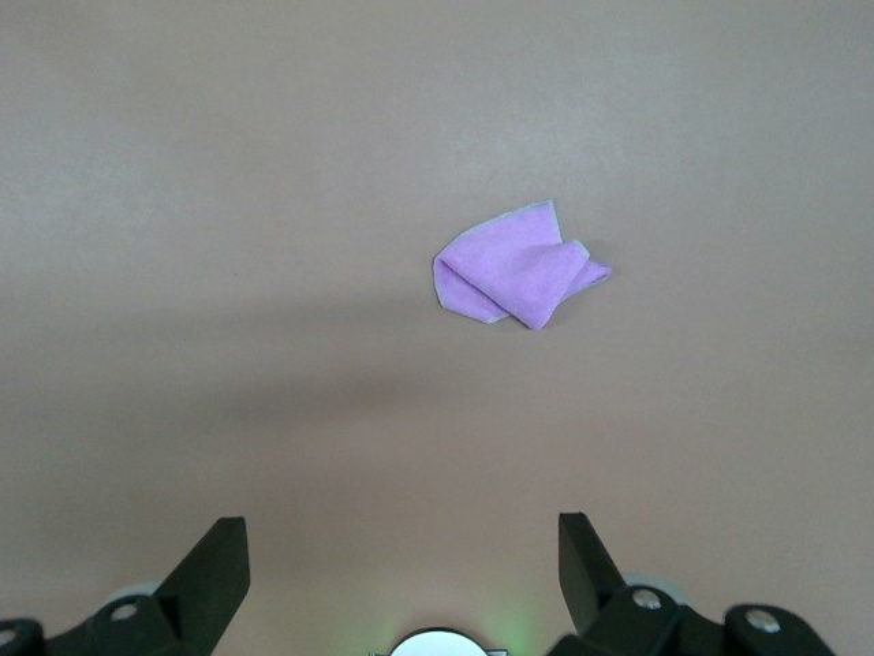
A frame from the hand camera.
is the purple towel at pixel (511, 265) over 3.1 inches wide
(yes/no) Answer: yes
distance camera the purple towel at pixel (511, 265) Answer: 23.1 inches
